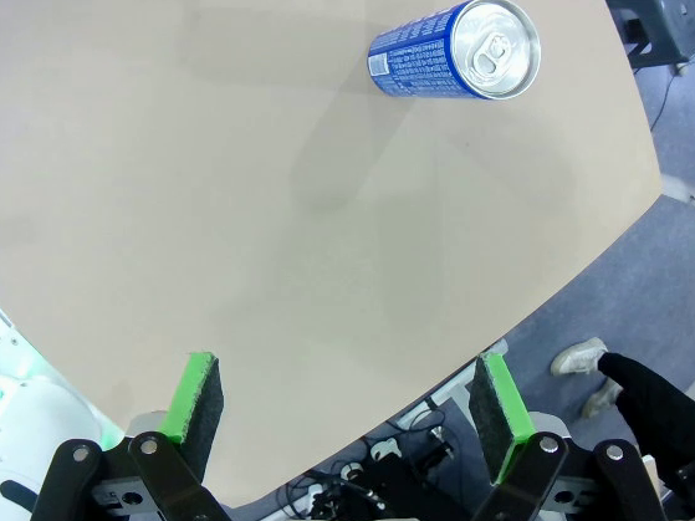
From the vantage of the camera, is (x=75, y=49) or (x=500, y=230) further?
(x=500, y=230)

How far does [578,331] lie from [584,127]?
1565mm

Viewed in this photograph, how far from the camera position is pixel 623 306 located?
1.717 meters

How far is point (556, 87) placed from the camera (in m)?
0.347

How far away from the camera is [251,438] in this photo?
0.392 m

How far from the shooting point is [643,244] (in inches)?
64.26

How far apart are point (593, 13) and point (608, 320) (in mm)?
1727

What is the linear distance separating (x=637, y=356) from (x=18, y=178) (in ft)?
7.825

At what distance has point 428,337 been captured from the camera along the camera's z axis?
0.399 metres

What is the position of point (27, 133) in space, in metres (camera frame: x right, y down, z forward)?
(-0.231, -0.091, 0.258)

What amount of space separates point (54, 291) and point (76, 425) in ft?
0.758

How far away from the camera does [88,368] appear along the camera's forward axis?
329 mm

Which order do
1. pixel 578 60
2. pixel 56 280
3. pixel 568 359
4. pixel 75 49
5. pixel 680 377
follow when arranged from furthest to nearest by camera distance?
pixel 680 377 → pixel 568 359 → pixel 578 60 → pixel 56 280 → pixel 75 49

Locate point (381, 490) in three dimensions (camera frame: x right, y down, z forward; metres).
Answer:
(0.115, 0.802, 1.426)

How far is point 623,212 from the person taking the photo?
414 mm

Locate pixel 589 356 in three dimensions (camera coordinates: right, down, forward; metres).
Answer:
(1.001, 0.399, 1.647)

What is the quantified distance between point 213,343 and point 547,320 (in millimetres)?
1551

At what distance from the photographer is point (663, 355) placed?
1949mm

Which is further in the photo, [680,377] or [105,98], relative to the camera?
[680,377]

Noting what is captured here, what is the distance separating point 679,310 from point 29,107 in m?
2.555

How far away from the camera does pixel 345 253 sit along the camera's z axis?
0.352 m

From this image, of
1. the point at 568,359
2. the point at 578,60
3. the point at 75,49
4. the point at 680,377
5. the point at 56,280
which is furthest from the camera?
the point at 680,377
